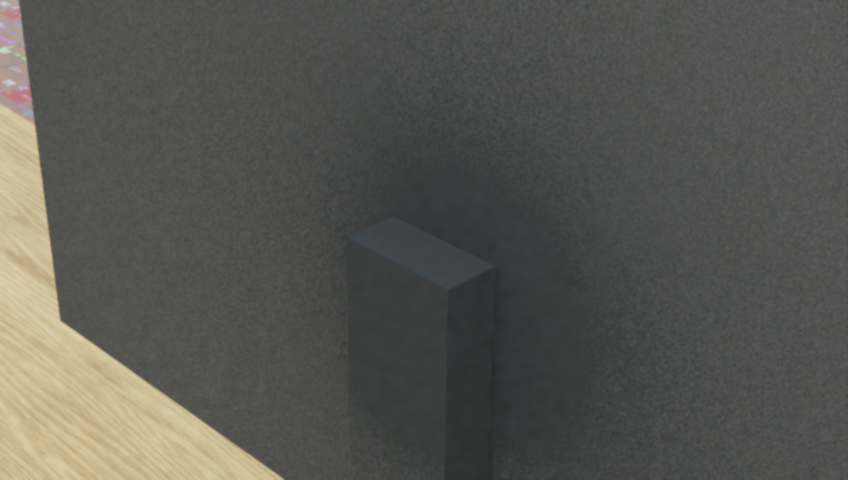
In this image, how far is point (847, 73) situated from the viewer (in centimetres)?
39.6

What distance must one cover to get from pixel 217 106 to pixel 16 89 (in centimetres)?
284.0

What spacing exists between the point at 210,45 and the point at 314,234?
3.71 inches

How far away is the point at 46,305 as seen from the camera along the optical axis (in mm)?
1039

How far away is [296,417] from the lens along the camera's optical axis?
66.9 centimetres

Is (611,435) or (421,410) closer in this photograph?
(611,435)

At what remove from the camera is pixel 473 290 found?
1.718ft

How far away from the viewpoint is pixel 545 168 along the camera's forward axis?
49.5 centimetres

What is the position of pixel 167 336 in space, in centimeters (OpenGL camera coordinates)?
(-13.2, -5.0, -73.5)

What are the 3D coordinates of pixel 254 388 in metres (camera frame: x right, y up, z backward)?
(-0.082, -0.072, -0.688)

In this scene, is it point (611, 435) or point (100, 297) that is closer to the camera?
point (611, 435)

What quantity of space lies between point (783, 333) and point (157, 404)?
1.873ft

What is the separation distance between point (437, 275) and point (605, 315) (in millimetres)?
65

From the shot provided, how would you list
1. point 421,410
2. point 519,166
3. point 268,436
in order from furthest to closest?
point 268,436 > point 421,410 > point 519,166

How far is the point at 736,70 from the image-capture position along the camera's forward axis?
42.3 cm

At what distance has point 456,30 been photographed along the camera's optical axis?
50.4cm

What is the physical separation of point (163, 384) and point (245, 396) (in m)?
0.08

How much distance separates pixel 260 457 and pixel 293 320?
0.10 m

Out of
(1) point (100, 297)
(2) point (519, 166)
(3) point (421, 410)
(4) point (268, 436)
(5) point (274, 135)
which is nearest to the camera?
(2) point (519, 166)

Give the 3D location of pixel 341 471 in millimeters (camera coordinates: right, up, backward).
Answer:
(-38, -106, -656)

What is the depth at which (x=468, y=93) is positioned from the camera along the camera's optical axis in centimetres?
51.0

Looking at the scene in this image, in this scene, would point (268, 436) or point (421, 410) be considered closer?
point (421, 410)

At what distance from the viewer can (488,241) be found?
529mm
